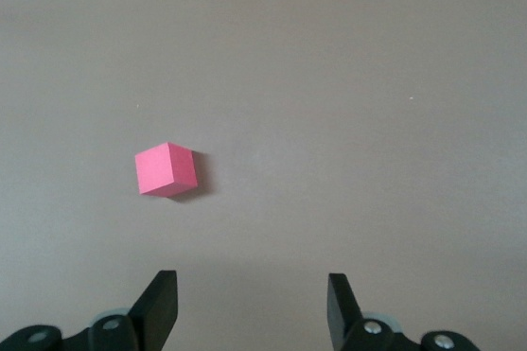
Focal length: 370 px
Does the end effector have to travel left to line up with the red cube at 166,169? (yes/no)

Yes

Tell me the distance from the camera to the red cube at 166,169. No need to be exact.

Its depth is about 50 centimetres.

